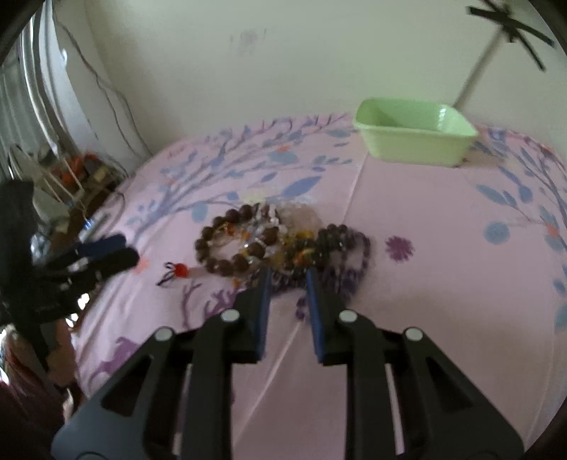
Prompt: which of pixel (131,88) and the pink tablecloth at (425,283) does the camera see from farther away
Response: Pixel (131,88) is further away.

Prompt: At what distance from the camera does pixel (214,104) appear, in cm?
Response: The camera is 46.8 cm from pixel (214,104).

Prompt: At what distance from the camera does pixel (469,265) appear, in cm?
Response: The depth is 13.4 cm.

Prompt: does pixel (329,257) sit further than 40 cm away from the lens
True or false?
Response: False

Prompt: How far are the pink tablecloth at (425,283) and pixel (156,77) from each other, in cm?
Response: Roughly 72.4 cm.

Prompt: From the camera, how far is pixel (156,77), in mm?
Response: 429 mm from the camera.

